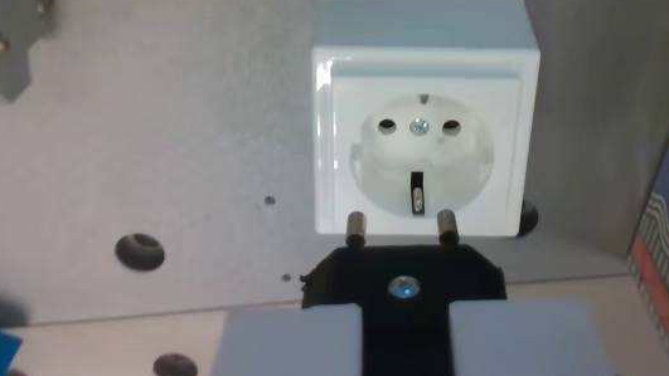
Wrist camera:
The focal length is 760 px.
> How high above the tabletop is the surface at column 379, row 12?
2.1cm
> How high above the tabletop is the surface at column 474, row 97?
4.9cm
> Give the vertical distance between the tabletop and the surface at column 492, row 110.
4.8cm
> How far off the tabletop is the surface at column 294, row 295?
0.0cm
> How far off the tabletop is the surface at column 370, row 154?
4.0cm
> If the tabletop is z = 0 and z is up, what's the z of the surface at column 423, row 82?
4.9cm
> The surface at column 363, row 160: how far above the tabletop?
4.3cm
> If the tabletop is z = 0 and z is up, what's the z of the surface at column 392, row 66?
4.7cm
